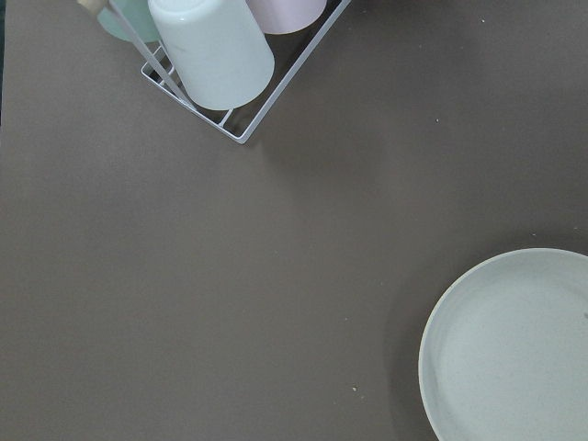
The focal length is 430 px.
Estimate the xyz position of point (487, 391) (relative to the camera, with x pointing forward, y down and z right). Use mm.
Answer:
(357, 142, 162)

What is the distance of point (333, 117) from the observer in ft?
1.38

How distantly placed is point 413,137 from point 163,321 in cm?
29.5

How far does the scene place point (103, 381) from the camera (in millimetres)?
402

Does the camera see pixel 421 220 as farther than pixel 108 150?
No

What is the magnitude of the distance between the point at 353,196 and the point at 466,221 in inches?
4.10

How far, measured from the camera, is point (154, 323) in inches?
15.95

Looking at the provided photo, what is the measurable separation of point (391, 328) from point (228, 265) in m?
0.16

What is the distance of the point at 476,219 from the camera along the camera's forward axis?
1.267ft

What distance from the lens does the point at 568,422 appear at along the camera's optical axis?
1.138ft

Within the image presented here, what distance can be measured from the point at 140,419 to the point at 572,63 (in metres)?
0.52

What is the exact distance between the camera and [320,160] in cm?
41.3

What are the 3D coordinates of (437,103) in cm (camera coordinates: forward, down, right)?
(40.9, -11.4, 13.7)

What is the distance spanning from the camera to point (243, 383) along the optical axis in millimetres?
386

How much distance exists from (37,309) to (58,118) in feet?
0.66

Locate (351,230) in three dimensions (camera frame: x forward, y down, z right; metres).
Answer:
(0.398, 0.007, 0.053)

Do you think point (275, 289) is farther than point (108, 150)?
No

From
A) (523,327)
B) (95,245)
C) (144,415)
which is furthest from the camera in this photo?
(95,245)

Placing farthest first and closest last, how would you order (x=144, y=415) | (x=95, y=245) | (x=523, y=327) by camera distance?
(x=95, y=245) > (x=144, y=415) > (x=523, y=327)

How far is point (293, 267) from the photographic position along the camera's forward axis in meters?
0.40

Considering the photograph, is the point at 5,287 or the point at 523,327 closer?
the point at 523,327

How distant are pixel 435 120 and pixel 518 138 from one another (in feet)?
0.25

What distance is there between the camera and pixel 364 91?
42.0 cm
